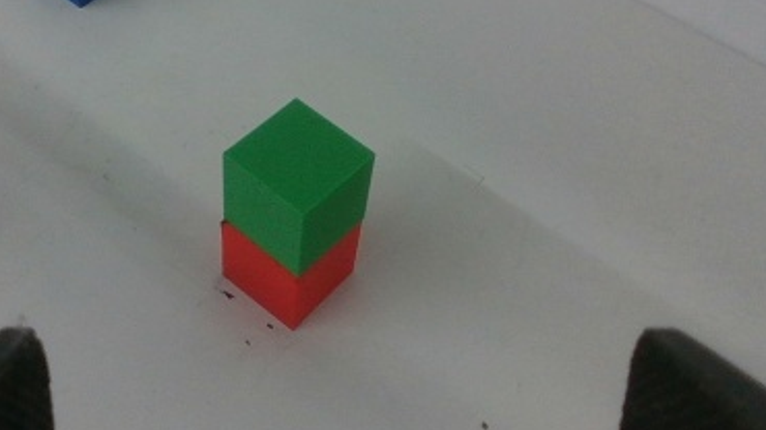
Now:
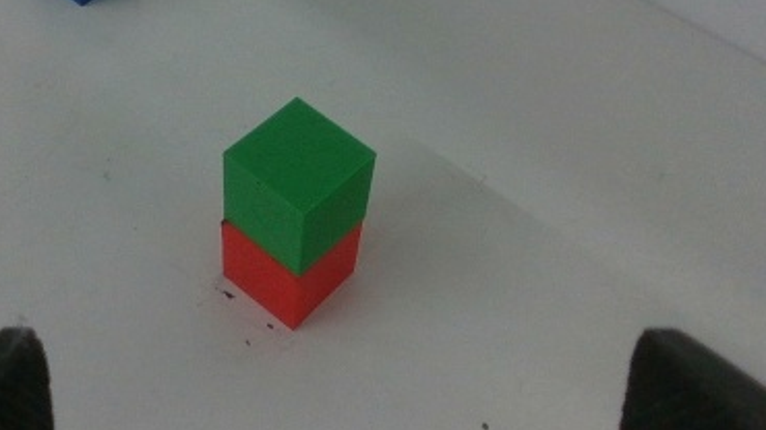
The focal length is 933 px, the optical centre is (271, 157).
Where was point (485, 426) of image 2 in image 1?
[485, 427]
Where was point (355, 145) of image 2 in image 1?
[353, 146]
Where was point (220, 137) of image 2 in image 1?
[220, 138]
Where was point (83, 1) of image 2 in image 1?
[82, 3]
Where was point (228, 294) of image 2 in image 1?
[228, 294]
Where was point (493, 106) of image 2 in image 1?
[492, 107]
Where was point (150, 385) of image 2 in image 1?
[149, 386]
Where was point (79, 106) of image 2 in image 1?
[78, 107]
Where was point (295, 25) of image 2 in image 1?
[293, 27]
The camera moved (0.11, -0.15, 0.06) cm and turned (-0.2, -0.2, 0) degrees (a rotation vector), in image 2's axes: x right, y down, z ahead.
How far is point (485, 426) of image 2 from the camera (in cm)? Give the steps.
Match in image 1: (485, 427)
Lens distortion: small
Corrected for the turn = (485, 427) rotated by (0.2, 0.2, 0) degrees = (488, 424)
Disparity in x = 488 - 485 = 3 px, too small to triangulate
Estimated depth ~ 46.1 cm
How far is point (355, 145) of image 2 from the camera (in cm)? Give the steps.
Match in image 1: (353, 146)
Lens distortion: small
Corrected for the turn = (353, 146) rotated by (0.2, 0.2, 0) degrees = (356, 143)
Disparity in y = 143 - 145 = -2 px, too small to triangulate
Estimated depth ~ 41.9 cm
